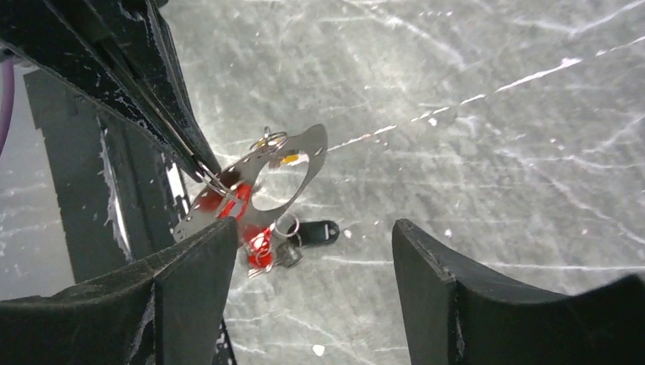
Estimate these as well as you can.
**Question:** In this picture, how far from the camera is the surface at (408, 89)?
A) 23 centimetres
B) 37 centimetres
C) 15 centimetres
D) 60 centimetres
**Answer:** B)

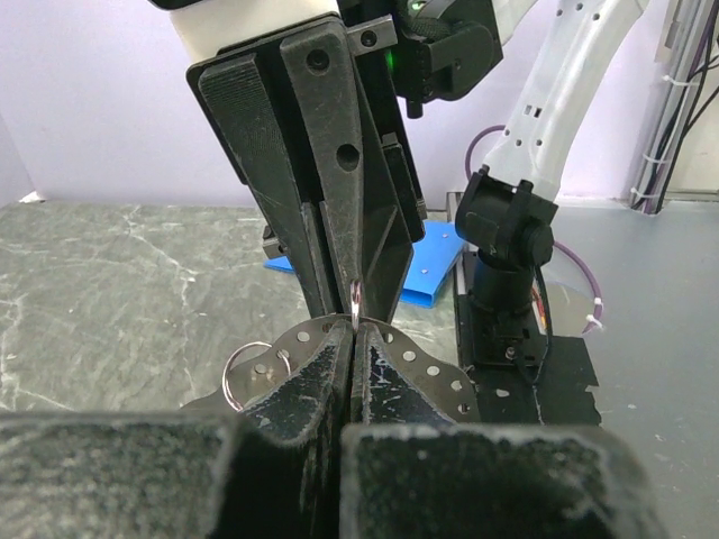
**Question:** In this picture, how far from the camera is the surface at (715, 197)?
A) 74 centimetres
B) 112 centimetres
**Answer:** A)

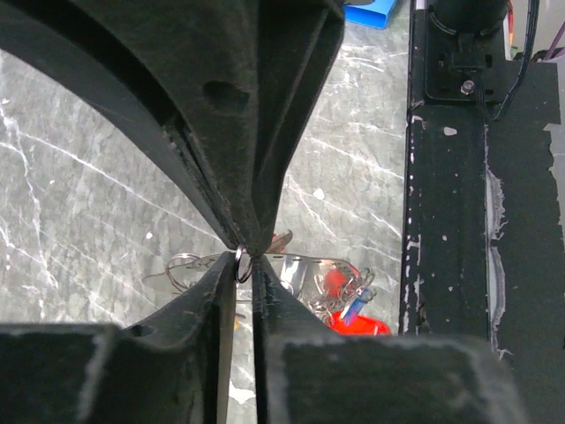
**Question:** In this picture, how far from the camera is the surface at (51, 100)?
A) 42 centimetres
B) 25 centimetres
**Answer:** A)

